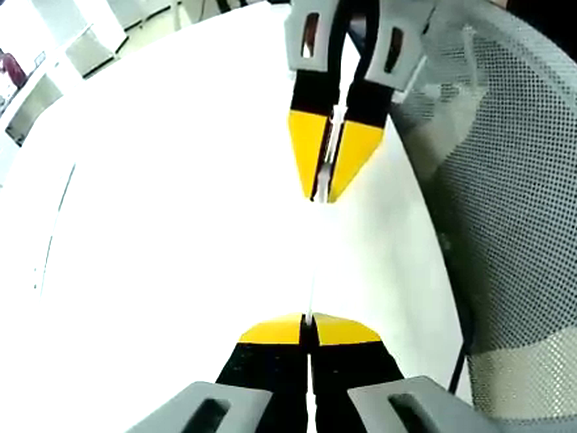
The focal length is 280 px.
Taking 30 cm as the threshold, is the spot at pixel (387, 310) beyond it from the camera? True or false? False
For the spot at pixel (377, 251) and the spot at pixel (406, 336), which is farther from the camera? That's the spot at pixel (377, 251).
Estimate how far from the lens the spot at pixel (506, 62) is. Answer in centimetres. Roughly 15.2 cm.
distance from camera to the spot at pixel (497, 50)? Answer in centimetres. Maybe 15.6 cm.
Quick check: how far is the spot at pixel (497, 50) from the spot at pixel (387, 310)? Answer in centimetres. My estimate is 24.9 cm.
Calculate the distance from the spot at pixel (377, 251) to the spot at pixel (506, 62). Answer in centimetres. That's roughly 21.0 cm.
